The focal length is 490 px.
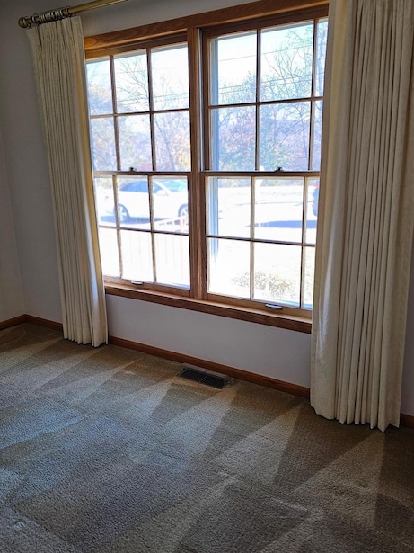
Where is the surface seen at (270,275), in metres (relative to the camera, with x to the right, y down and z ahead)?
(0.38, 0.00, 2.90)

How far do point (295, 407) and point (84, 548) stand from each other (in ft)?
4.52

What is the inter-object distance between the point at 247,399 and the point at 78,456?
3.31ft

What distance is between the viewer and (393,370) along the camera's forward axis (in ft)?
8.08

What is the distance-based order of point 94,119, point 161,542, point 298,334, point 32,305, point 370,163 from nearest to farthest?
point 161,542, point 370,163, point 298,334, point 94,119, point 32,305

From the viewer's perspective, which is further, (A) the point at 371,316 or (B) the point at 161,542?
(A) the point at 371,316

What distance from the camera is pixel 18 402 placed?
2.85 m

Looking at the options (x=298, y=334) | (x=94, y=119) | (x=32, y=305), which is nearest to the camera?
(x=298, y=334)

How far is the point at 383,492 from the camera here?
2.07 meters

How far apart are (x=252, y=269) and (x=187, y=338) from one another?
694 millimetres

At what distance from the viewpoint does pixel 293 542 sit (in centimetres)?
182

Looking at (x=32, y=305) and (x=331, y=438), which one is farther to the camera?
(x=32, y=305)

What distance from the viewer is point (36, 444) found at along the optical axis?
2441mm

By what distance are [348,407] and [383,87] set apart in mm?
1560

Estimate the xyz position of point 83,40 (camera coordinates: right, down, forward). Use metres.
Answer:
(-0.79, -1.49, 3.10)

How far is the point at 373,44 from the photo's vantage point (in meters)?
2.19

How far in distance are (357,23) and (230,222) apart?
1229mm

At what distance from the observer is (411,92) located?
2.15m

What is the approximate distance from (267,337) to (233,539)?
4.22 feet

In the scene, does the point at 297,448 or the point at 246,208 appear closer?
the point at 297,448

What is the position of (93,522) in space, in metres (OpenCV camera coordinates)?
(-0.45, 0.99, 1.92)

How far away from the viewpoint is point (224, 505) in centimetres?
201

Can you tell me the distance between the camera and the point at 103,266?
3653mm
